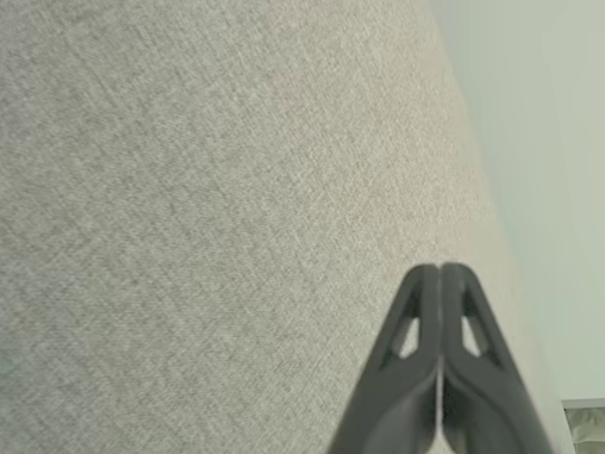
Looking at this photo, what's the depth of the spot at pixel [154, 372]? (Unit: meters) The depth is 0.154 m.
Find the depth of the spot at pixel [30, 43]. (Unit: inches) 5.5 in.
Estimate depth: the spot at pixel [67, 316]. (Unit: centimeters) About 14.0 cm from the camera.
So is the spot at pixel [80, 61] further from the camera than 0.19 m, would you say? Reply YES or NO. NO
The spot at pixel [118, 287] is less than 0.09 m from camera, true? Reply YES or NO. NO
